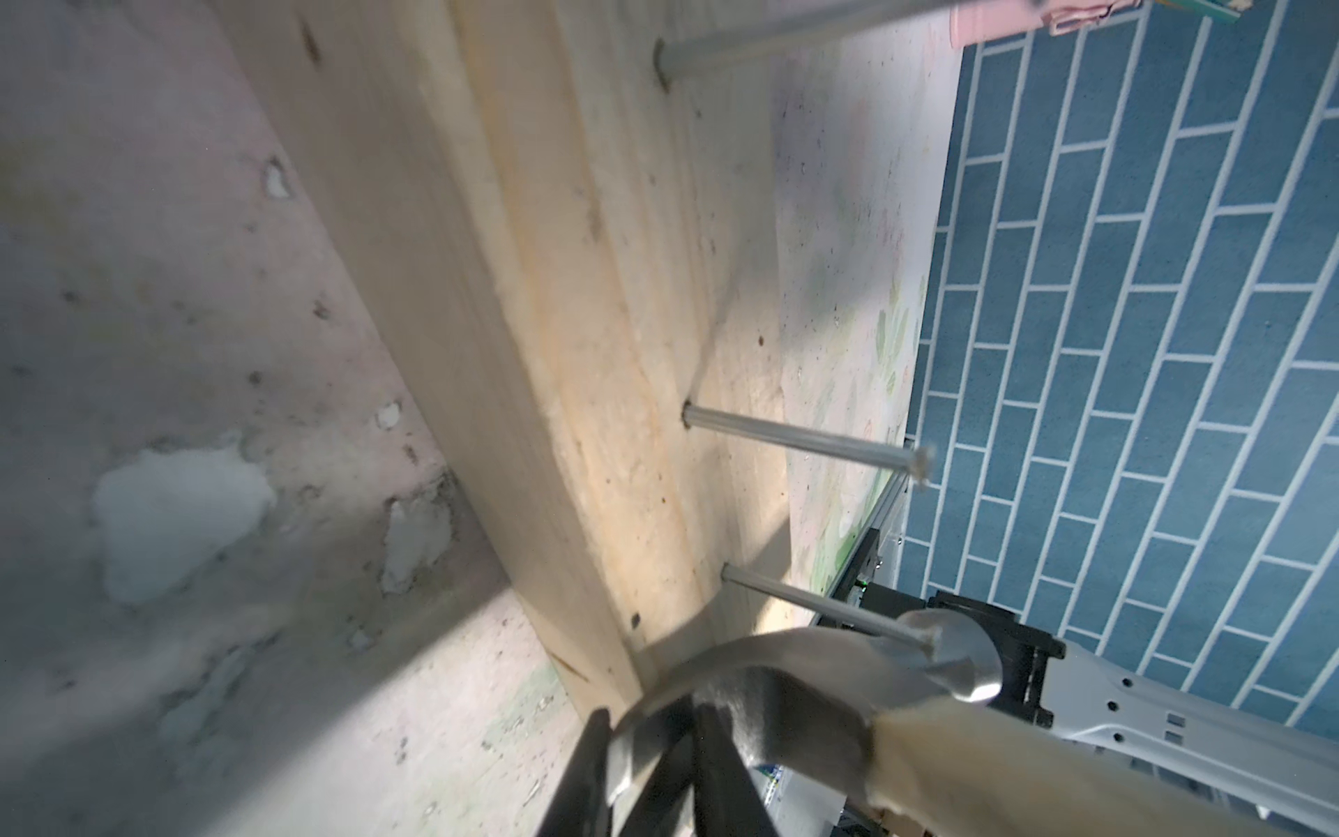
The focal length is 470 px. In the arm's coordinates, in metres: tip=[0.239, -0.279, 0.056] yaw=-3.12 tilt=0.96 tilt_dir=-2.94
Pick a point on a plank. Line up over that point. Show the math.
Plank: pixel (541, 201)
Where the gripper would land: (654, 714)
Error right in the picture ≈ -0.016 m
Error up in the picture ≈ 0.086 m
Picture right, in the arm's axes = (cos(yaw), sin(yaw)) = (cos(-3.12), sin(-3.12)) = (-1.000, -0.022)
Picture up, in the arm's axes = (-sin(yaw), cos(yaw)) = (0.022, -1.000)
Move = error right × picture right + error up × picture up = -0.016 × (-1.000, -0.022) + 0.086 × (0.022, -1.000) = (0.018, -0.086) m
Target = tip + move = (0.239, -0.279) + (0.018, -0.086) = (0.257, -0.365) m
Distance to move = √(0.018² + (-0.086)²) = 0.088 m
Lined up already (within 0.02 m)? 0.088 ≥ 0.02, so no
